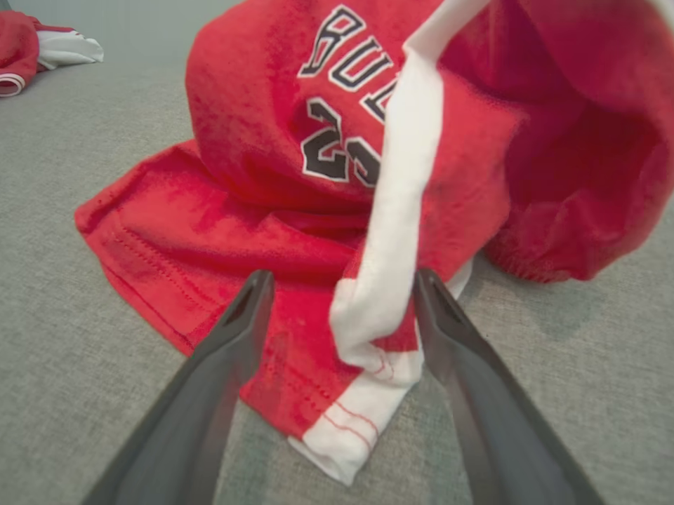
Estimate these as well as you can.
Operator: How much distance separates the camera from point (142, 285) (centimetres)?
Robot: 13.8 cm
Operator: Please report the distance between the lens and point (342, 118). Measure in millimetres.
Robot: 102 mm
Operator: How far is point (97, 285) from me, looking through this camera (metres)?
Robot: 0.146 m
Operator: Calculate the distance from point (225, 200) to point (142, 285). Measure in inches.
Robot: 1.9 in
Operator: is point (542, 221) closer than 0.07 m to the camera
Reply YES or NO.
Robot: NO
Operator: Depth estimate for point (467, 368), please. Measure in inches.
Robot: 2.9 in
